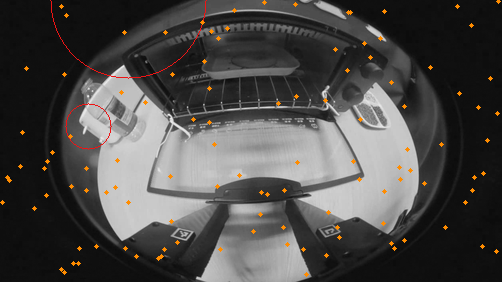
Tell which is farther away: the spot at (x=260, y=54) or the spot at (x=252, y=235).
The spot at (x=260, y=54).
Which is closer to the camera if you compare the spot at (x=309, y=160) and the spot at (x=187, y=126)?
The spot at (x=309, y=160).
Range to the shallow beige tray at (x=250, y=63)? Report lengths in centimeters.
About 18.1 cm.
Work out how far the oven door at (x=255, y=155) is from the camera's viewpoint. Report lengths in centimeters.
About 17.8 cm.
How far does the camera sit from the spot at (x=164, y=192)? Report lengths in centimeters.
About 15.1 cm.
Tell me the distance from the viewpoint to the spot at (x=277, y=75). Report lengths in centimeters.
About 17.6 cm.
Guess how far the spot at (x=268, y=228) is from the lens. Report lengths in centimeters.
About 13.0 cm.
